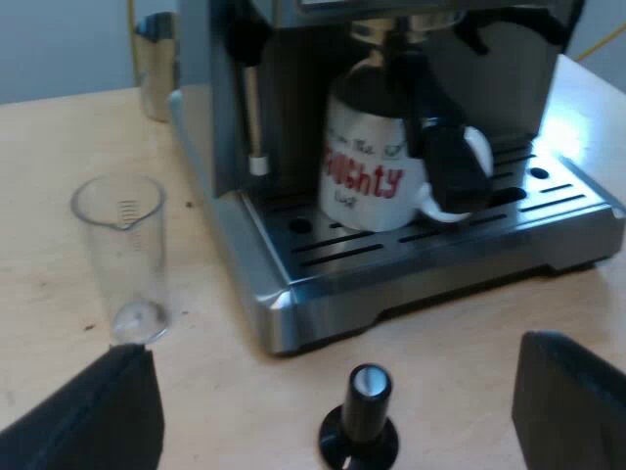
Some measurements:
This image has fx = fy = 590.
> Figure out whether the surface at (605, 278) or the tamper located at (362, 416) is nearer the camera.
tamper located at (362, 416)
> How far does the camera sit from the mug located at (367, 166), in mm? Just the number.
396
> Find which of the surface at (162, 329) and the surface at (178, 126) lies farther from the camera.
surface at (178, 126)
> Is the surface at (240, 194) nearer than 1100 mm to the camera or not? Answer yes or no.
Yes
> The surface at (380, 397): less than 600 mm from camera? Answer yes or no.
Yes
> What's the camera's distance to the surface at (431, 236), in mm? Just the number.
436
